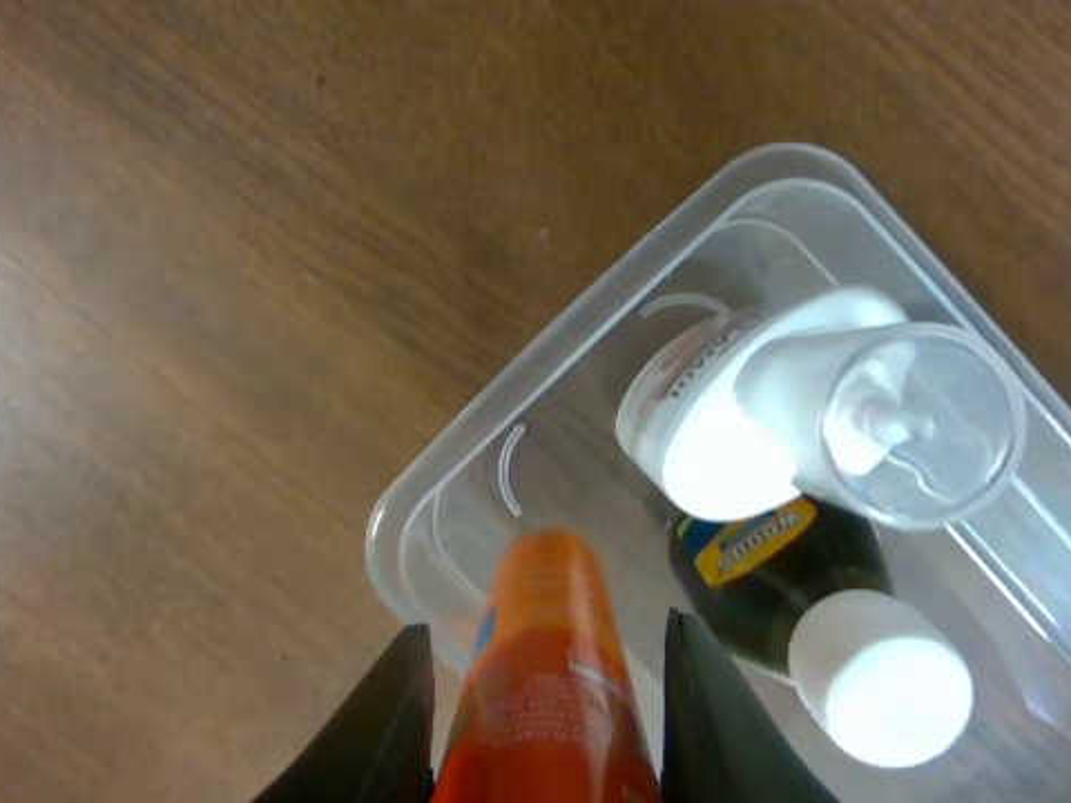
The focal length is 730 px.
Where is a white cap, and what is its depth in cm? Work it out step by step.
Pixel: (875, 665)
Opposite edges: (825, 731), (931, 625)
Size in the image = √((931 - 825)² + (731 - 625)²) = 150 px
True size ≈ 2.9 cm
Distance from the camera = focal length · true size / size in the image = 730 · 2.9 / 150 = 14.1 cm
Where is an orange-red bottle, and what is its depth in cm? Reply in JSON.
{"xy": [545, 739], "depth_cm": 7.3}
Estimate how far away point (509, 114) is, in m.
0.241
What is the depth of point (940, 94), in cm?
24.0
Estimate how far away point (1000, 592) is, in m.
0.257
